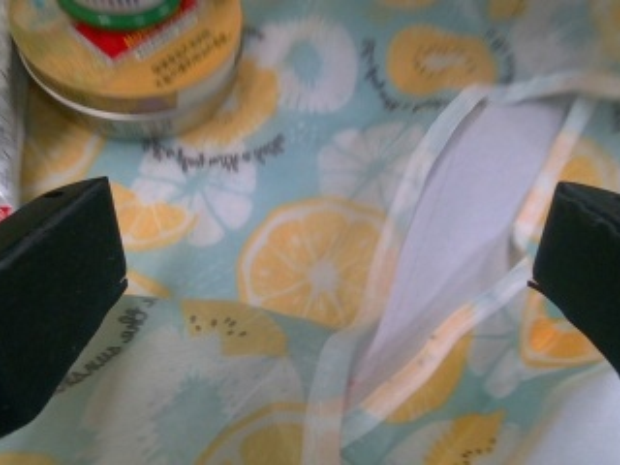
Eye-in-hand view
Need depth of the round yellow tin at (130, 59) from the camera.
approximately 12.4 cm
From the camera's point of view, is pixel (121, 419) or the pale handle strap at (407, 206) farther away?
the pale handle strap at (407, 206)
Do you think pixel (39, 431) or pixel (39, 99) is closer to the camera?
pixel (39, 431)
